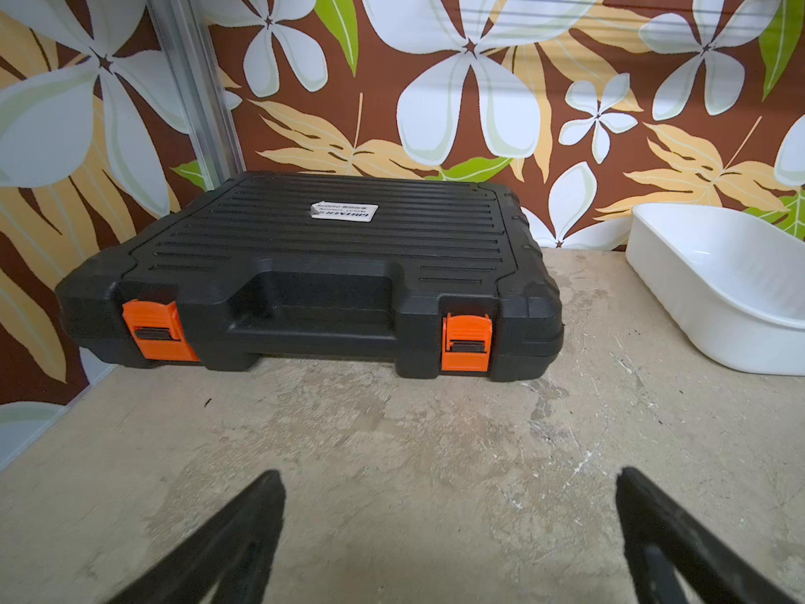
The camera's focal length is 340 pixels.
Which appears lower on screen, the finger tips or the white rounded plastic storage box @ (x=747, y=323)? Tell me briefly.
The finger tips are lower in the picture.
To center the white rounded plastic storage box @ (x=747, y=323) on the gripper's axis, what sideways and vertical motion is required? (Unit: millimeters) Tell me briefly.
Go 234 millimeters to the right and 52 millimeters down.
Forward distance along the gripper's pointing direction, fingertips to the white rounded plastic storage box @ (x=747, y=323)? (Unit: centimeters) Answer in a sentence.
Only counting the approach direction, the white rounded plastic storage box @ (x=747, y=323) is forward of the fingertip plane by 16.8 centimeters.
